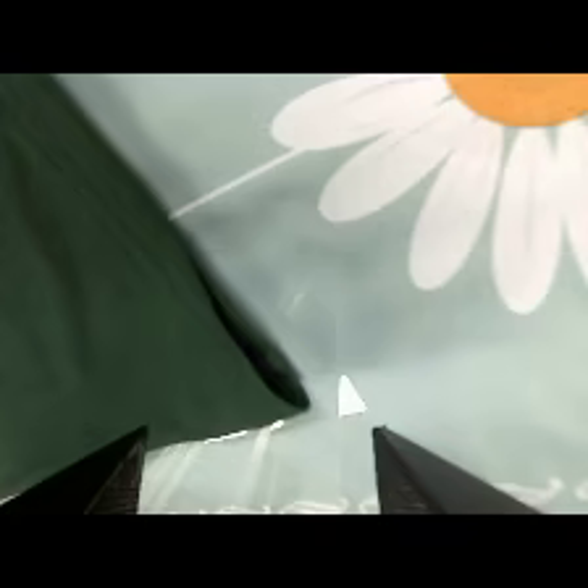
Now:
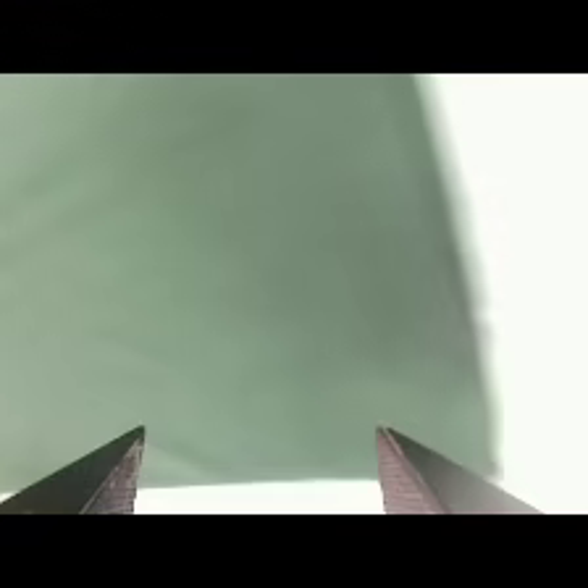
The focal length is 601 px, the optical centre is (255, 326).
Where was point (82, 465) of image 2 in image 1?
on the gripper
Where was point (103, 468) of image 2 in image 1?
on the gripper
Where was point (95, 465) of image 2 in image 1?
on the gripper
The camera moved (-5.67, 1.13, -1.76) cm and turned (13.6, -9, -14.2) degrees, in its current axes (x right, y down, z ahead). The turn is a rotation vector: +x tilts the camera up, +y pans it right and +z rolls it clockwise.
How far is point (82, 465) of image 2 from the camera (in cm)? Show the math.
Same point in image 1: it moves with the camera, so can't triangulate
Estimated depth ≈ 15.9 cm
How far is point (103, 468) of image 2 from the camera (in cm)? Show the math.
Same point in image 1: it moves with the camera, so can't triangulate
Estimated depth ≈ 15.8 cm
